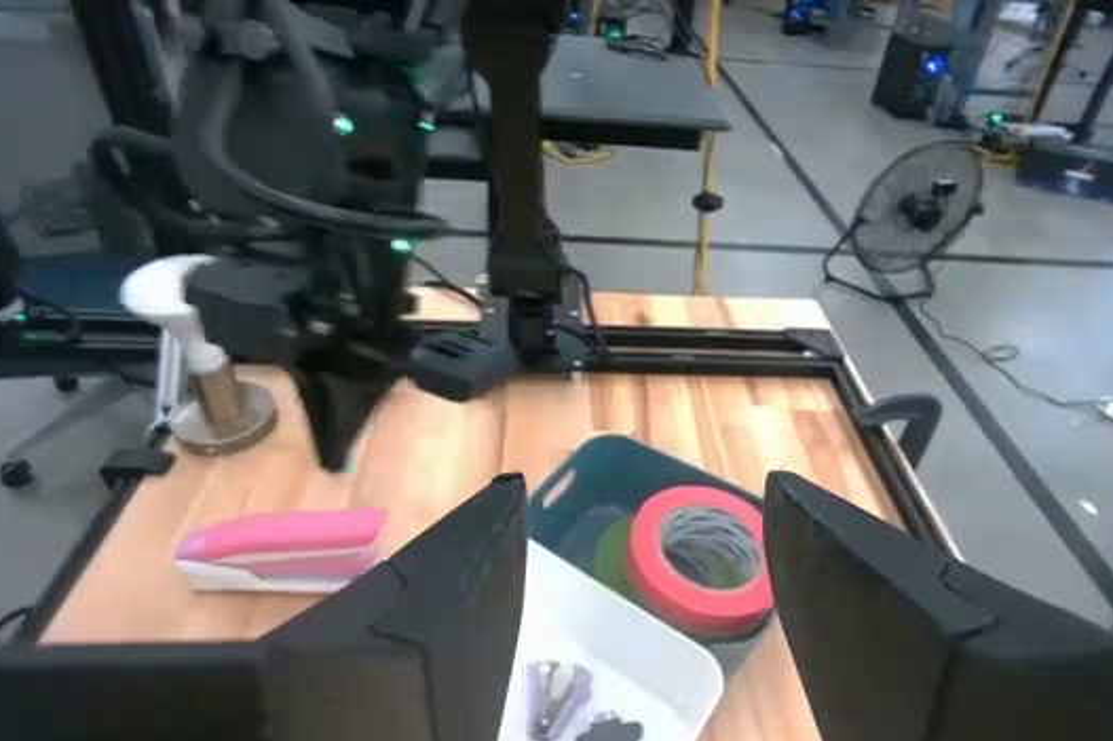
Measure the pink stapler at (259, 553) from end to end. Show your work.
Real span ≈ 15.9 cm
Endpoints: (176, 557), (374, 549)
Apparent span = √((374 − 176)² + (557 − 549)²) = 198 px
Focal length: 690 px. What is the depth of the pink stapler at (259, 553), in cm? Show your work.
Depth = focal length × real span / apparent span = 690 × 15.9 / 198 = 55.4 cm
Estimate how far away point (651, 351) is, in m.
0.834
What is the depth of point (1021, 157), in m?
3.838
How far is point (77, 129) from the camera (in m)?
1.615
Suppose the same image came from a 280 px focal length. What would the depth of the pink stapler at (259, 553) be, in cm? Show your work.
Depth = focal length × real span / apparent span = 280 × 15.9 / 198 = 22.5 cm
